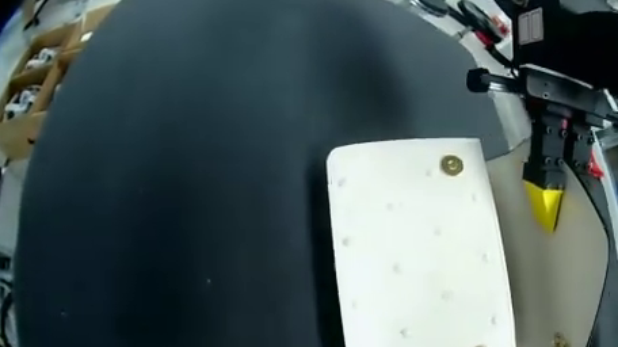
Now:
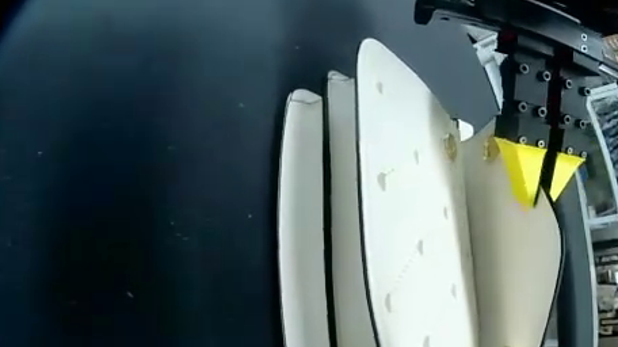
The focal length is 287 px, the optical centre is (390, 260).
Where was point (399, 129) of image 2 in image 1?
[371, 186]
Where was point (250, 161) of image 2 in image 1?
[283, 205]
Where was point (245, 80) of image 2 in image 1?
[279, 147]
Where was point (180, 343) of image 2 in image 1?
[234, 312]
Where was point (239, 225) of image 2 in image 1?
[275, 245]
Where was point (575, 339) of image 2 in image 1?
out of view
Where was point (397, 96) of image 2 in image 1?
[373, 162]
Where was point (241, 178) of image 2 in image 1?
[278, 215]
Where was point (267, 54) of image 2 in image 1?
[293, 125]
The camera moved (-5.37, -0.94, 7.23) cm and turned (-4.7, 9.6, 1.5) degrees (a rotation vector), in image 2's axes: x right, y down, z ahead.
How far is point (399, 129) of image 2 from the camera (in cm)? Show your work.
In image 1: (371, 186)
Lens distortion: too large to triangulate
Depth by eye: about 12.5 cm
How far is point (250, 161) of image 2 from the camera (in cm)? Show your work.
In image 1: (283, 205)
Lens distortion: too large to triangulate
Depth by eye: about 13.3 cm
